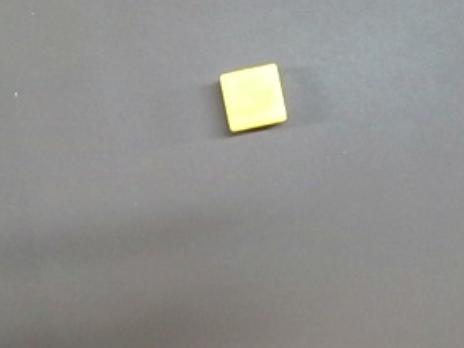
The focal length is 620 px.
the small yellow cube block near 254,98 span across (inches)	1.9
